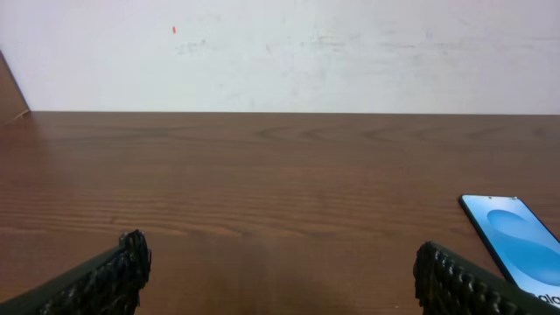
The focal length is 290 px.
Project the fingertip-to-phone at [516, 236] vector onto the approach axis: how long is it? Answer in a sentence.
The gripper's remaining advance to be level with the phone at [516, 236] is 0.169 m.
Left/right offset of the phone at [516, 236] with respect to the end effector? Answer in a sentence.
Measured left/right from the fingertips, the phone at [516, 236] sits 0.258 m right.
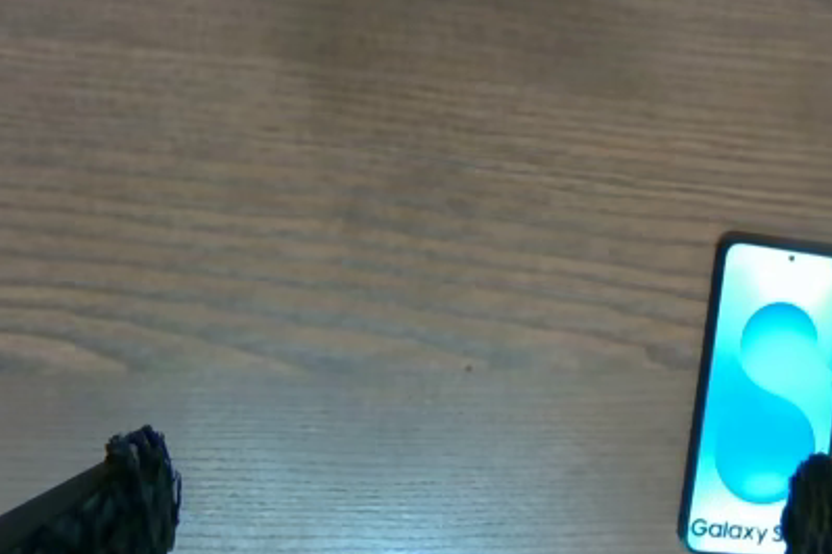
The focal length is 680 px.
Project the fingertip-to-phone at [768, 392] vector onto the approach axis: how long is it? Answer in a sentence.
The gripper's remaining advance to be level with the phone at [768, 392] is 0.205 m.
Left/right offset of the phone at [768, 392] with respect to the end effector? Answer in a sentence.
Measured left/right from the fingertips, the phone at [768, 392] sits 0.145 m right.
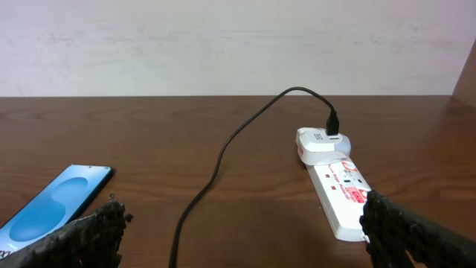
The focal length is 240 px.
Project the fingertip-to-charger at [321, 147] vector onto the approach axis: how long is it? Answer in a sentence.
The gripper's remaining advance to be level with the charger at [321, 147] is 0.220 m.
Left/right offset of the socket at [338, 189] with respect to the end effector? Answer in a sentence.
Measured left/right from the fingertips, the socket at [338, 189] sits 0.126 m right.
